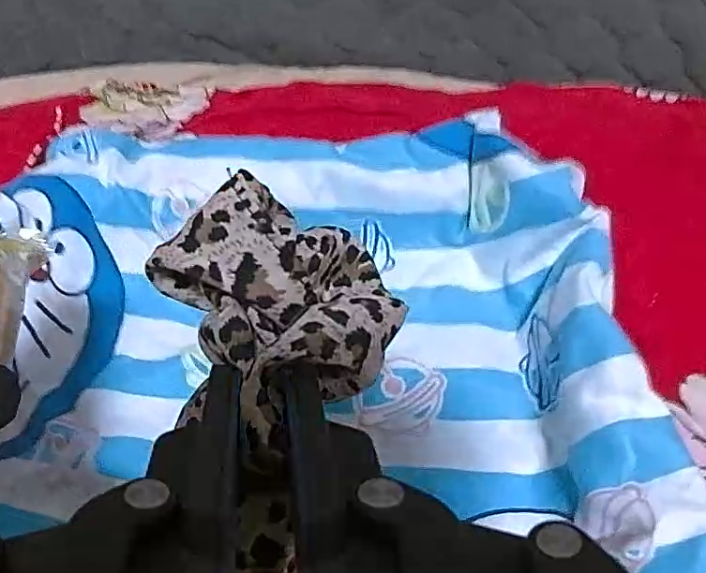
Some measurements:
**Which is nearest the camera out of the surface at <92, 185> and the surface at <522, 520>? Tell me briefly.**
The surface at <522, 520> sits closer.

**How far back from the lens is the surface at <15, 22>? Tell me briefly.**
Approximately 455 millimetres.

**what depth is the surface at <172, 550> at
Tell me briefly.**
71 millimetres from the camera.

**Please estimate how far the surface at <15, 22> lies from the surface at <413, 236>. Tell me briefly.**
Estimated: 465 millimetres.

